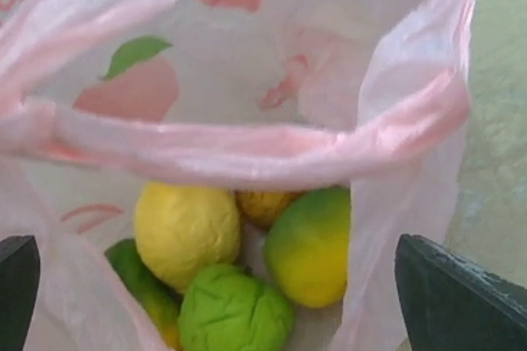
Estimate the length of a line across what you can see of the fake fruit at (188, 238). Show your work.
True span ≈ 6.9 cm
Edges: (134, 233), (240, 244)
Span in the image = √((240 − 134)² + (244 − 233)²) = 107 px
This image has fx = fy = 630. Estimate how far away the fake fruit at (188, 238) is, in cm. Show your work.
Distance = focal length × true span / span in the image = 630 × 6.9 / 107 = 40.6 cm
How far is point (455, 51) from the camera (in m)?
0.16
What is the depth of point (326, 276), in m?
0.35
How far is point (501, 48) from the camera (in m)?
0.42
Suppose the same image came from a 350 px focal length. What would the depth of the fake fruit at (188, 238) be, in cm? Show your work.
Distance = focal length × true span / span in the image = 350 × 6.9 / 107 = 22.6 cm
